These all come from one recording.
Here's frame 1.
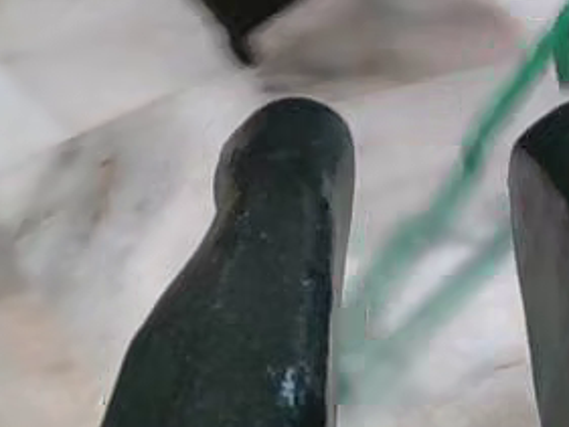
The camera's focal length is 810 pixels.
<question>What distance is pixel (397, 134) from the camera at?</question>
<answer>approx. 35.4 in</answer>
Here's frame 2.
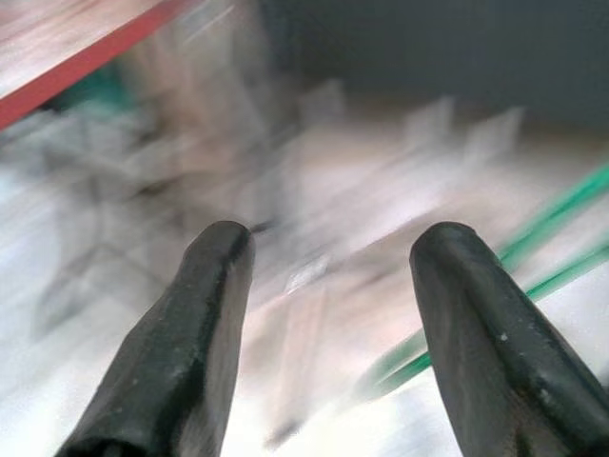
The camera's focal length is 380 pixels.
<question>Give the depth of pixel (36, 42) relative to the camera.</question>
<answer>approx. 18.6 in</answer>
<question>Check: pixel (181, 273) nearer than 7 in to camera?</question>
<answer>yes</answer>
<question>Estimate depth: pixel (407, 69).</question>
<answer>approx. 37.3 in</answer>
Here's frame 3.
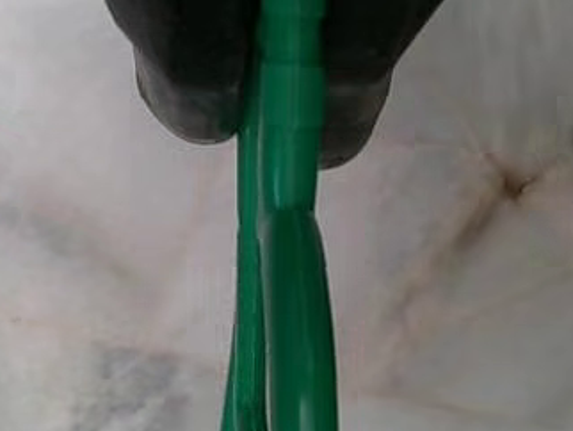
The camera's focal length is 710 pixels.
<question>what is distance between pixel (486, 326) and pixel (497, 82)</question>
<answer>approx. 8.8 in</answer>
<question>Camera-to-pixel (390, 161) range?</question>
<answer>approx. 25.4 in</answer>
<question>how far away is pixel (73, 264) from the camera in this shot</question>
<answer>approx. 24.4 in</answer>
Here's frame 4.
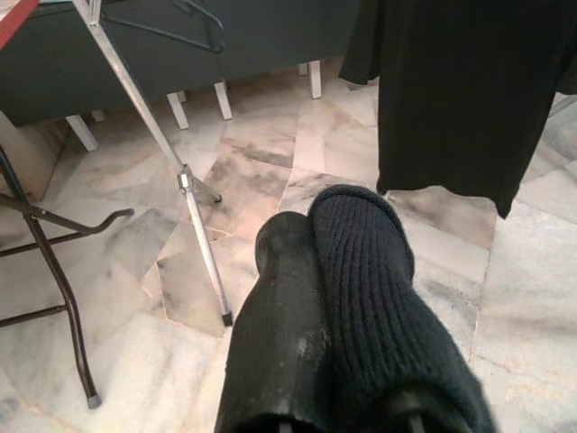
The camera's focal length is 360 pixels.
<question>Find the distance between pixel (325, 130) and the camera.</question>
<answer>approx. 54.6 in</answer>
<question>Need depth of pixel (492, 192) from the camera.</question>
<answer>approx. 34.2 in</answer>
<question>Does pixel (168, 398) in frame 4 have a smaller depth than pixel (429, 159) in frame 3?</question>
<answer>no</answer>
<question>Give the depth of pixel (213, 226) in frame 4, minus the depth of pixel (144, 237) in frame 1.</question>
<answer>7.3 in</answer>
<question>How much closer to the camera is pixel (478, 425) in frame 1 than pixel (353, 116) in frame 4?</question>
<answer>25.0 in</answer>
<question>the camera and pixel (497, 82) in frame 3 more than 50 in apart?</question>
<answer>no</answer>
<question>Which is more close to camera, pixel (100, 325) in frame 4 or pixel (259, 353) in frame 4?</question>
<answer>pixel (259, 353) in frame 4</answer>
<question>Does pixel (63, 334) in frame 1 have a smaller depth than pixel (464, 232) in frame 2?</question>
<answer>no</answer>
